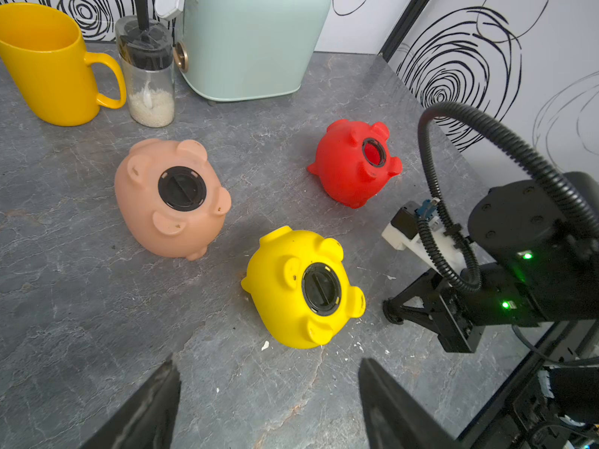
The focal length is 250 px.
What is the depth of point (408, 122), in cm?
60.6
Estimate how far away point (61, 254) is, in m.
0.27
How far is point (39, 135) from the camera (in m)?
0.32
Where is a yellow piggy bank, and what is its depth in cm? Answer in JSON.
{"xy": [272, 307], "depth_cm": 23.2}
